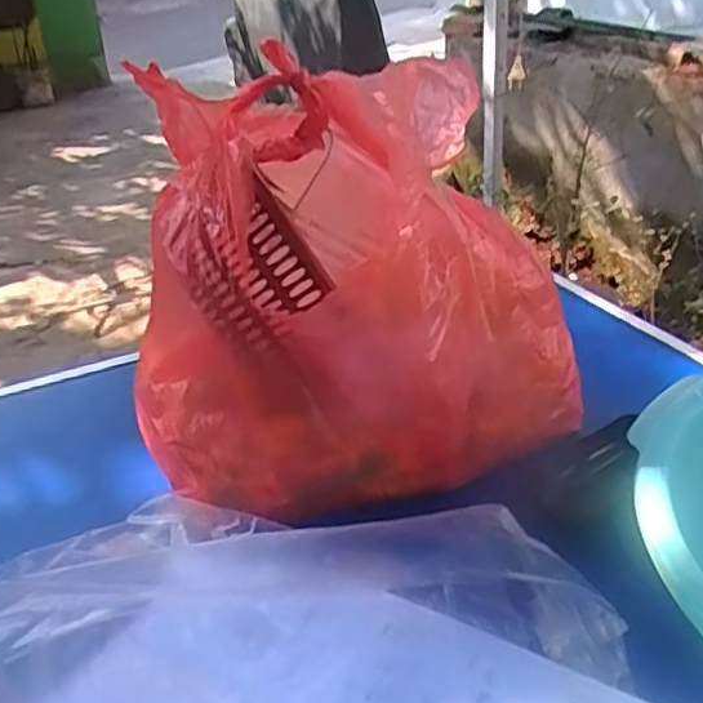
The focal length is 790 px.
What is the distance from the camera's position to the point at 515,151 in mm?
2197

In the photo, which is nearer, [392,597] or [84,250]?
[392,597]

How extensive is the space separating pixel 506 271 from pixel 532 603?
193 millimetres

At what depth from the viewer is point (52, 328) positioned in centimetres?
206.8

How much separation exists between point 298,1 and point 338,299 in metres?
2.327

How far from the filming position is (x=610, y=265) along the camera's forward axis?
2.183m

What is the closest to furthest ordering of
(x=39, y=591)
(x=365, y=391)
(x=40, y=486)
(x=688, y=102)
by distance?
(x=39, y=591) < (x=365, y=391) < (x=40, y=486) < (x=688, y=102)

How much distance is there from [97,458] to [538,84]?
181.7cm

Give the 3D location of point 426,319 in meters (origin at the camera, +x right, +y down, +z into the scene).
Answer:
(0.039, -0.017, 0.408)

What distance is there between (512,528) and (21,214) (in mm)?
2418

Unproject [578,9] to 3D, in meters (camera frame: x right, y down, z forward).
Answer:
(0.603, -0.907, 2.131)

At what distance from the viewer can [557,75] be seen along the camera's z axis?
2.044m

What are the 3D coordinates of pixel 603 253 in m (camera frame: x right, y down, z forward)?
(0.687, -0.267, 2.165)

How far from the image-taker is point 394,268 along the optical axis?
0.377 metres

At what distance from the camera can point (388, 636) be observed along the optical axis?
1.301 ft

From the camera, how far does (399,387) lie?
1.442 feet

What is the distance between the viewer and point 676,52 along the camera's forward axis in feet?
5.938

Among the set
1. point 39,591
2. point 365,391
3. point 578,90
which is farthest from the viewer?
point 578,90

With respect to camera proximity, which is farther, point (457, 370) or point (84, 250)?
point (84, 250)

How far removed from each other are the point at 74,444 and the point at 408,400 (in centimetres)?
25.8

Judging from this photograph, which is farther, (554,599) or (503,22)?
(503,22)

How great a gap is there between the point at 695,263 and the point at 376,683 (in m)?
1.800

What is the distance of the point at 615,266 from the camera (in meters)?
2.176
